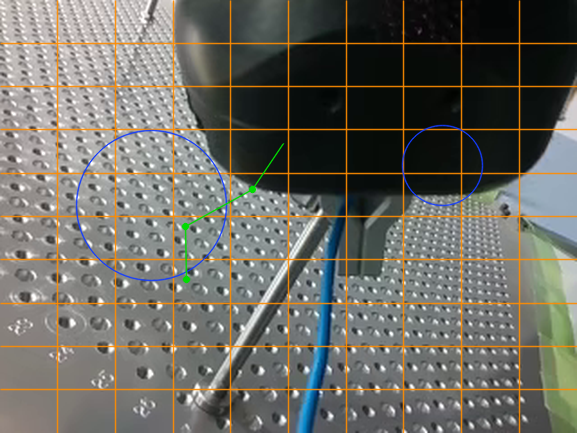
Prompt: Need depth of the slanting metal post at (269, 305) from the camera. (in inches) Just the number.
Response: 8.5

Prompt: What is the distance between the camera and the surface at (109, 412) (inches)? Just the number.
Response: 8.4

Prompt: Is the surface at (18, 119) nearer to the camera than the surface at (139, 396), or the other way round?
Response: surface at (139, 396)

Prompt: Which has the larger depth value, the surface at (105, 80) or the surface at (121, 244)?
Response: surface at (105, 80)

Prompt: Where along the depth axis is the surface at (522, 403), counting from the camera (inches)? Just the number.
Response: 14.0

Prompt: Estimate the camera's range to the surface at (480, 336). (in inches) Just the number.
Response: 16.2

